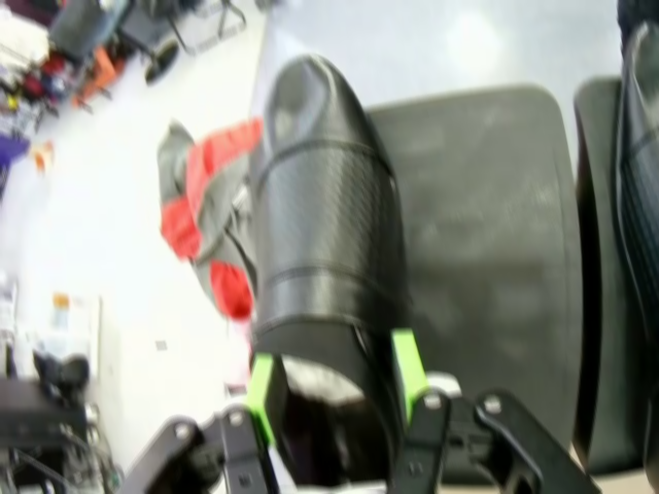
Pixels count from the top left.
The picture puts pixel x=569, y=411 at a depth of 182 mm.
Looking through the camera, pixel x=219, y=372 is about 1483 mm away.
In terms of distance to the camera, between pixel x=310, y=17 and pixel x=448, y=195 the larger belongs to pixel x=310, y=17.
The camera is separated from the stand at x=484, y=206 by 201 mm.
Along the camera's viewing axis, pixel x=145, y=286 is 1831 mm out.
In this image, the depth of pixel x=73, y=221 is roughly 2437 mm.
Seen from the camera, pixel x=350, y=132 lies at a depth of 197 mm.
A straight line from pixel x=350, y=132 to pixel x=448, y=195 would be 68 mm long.
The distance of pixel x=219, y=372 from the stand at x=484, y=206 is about 1499 mm.
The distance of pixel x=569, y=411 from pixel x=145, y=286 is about 2010 mm.
